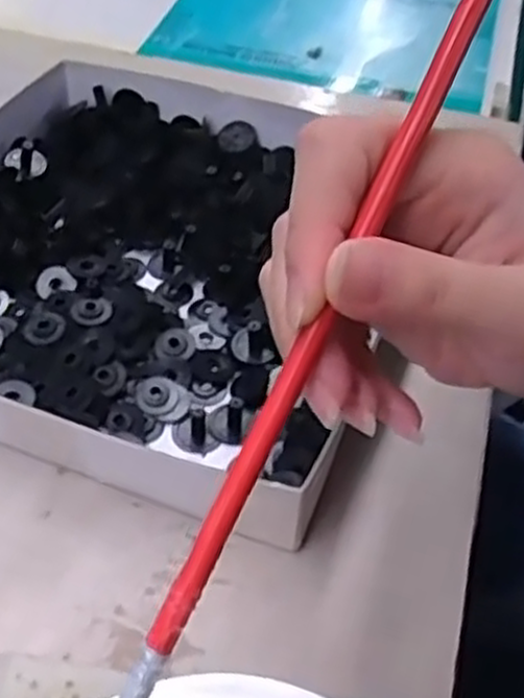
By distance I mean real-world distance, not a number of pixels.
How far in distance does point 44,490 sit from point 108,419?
3.5 cm

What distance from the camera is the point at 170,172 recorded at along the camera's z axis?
15.46 inches

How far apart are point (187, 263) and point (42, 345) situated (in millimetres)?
79

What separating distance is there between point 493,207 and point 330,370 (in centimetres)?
5.1

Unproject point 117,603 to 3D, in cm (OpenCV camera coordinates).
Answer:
(-4.8, 8.4, 27.3)

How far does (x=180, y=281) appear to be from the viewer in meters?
0.38

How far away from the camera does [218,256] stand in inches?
14.43

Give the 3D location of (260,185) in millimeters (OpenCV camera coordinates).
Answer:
(-1, -81, 397)

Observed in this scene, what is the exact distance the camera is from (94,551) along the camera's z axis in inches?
11.20

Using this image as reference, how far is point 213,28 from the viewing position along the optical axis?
1.706 ft

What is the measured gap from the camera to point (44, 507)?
295mm

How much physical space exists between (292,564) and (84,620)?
0.234ft

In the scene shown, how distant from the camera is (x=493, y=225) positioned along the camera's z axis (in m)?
0.18

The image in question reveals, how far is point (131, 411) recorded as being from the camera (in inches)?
12.41

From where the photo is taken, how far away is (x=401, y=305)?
167 mm

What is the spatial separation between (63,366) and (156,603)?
101 millimetres

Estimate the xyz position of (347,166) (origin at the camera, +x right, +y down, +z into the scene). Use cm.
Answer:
(1.7, -3.8, 16.7)

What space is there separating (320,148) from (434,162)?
1.06 inches
